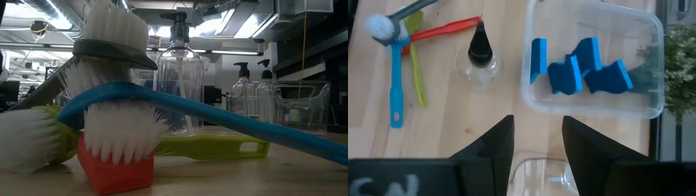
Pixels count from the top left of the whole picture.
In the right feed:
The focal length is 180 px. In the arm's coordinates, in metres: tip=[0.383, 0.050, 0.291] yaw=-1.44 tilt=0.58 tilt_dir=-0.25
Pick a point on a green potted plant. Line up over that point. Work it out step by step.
Green potted plant: at (679, 59)
Where the gripper would land: (494, 128)
Offset right in the picture: about 0.289 m
Offset up in the picture: about 0.112 m
Picture right, in the arm's axes = (cos(yaw), sin(yaw)) = (cos(-1.44), sin(-1.44)) = (0.130, -0.991)
Picture up, in the arm's axes = (-sin(yaw), cos(yaw)) = (0.991, 0.130)
Move = offset right * picture right + offset up * picture up = 0.289 * (0.130, -0.991) + 0.112 * (0.991, 0.130) = (0.149, -0.272) m
Goal = tip + move = (0.383, 0.050) + (0.149, -0.272) = (0.532, -0.222) m
Distance to move = sqrt(0.149^2 + (-0.272)^2) = 0.310 m
Lined up before the move (within 0.02 m)? 0.310 >= 0.02, so no
